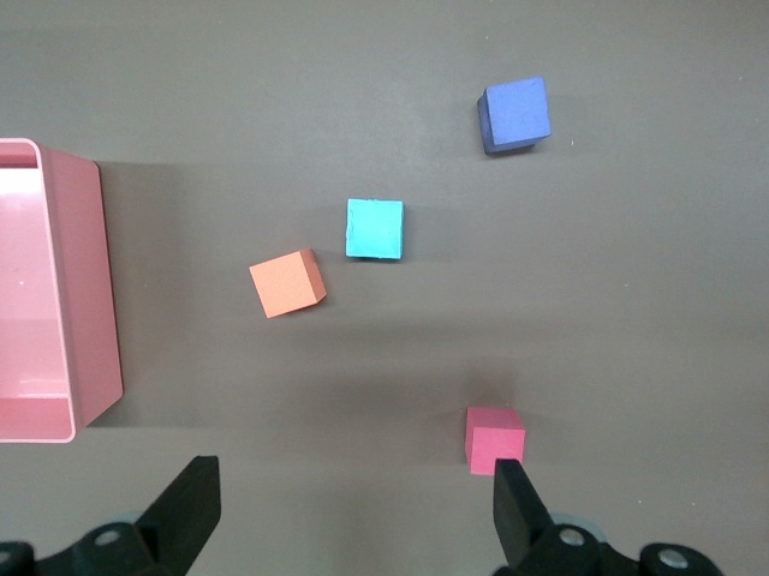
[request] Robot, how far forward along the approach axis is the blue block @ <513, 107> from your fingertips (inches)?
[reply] 12.8
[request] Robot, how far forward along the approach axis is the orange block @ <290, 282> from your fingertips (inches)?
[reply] 13.7
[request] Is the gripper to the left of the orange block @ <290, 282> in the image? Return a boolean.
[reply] false
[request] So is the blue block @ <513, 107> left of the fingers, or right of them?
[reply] right
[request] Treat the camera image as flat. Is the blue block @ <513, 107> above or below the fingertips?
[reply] above
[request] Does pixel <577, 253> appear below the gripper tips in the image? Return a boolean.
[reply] false
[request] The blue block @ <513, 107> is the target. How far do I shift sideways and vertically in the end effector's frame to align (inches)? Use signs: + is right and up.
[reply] [5.4, 8.8]
